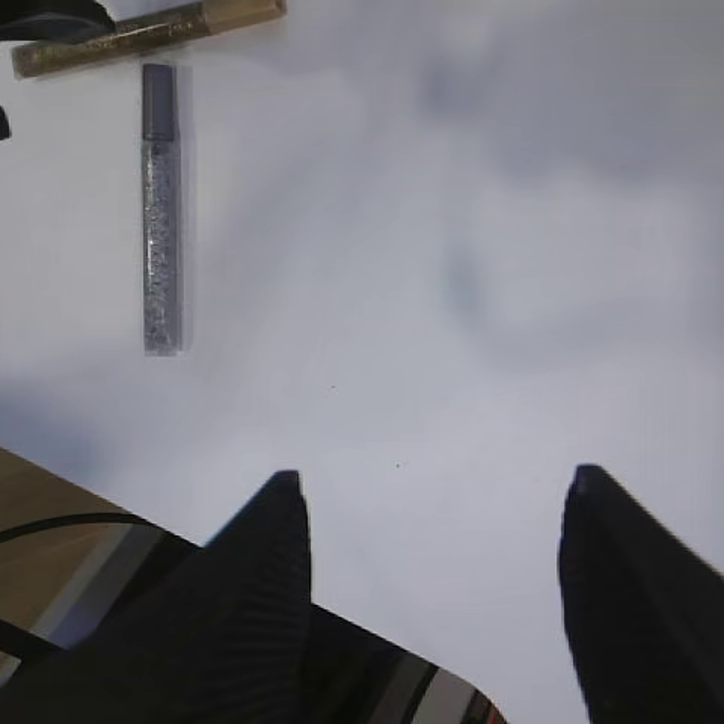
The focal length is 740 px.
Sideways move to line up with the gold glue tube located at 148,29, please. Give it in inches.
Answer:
4.7 to the left
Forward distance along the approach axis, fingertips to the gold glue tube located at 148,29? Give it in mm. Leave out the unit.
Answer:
256
